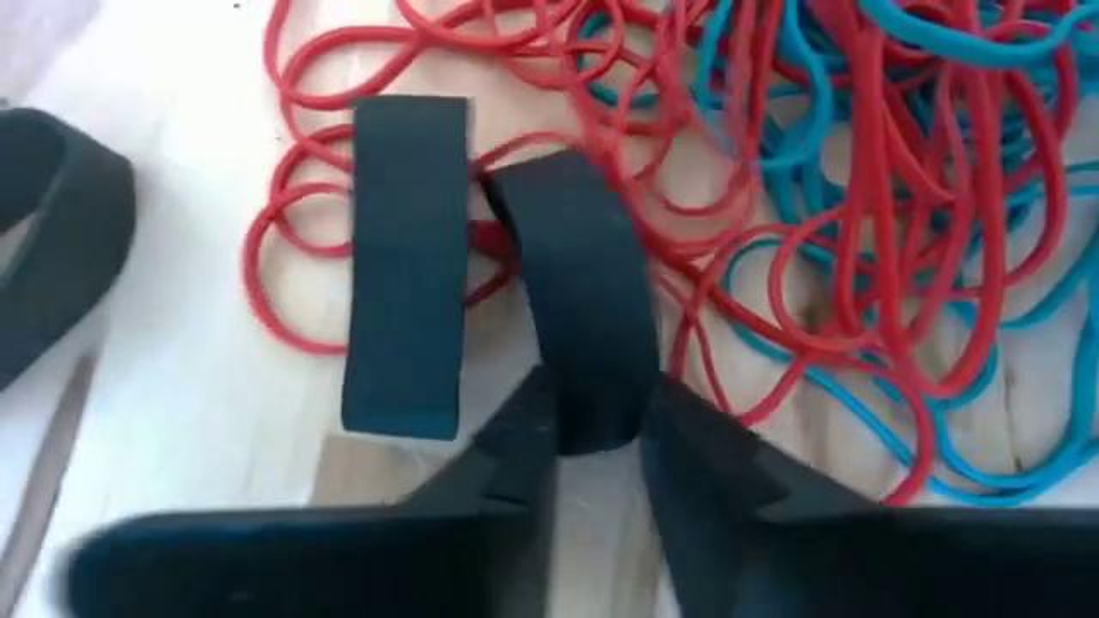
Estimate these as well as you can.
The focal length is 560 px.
The thick seal strip at [409, 242] less wide than 0.3 inches? Return a boolean. -> False
real length of the thick seal strip at [409, 242]? No need to be exact. -> 2 inches.
the depth at the thick seal strip at [409, 242]? No need to be exact. -> 3 inches.
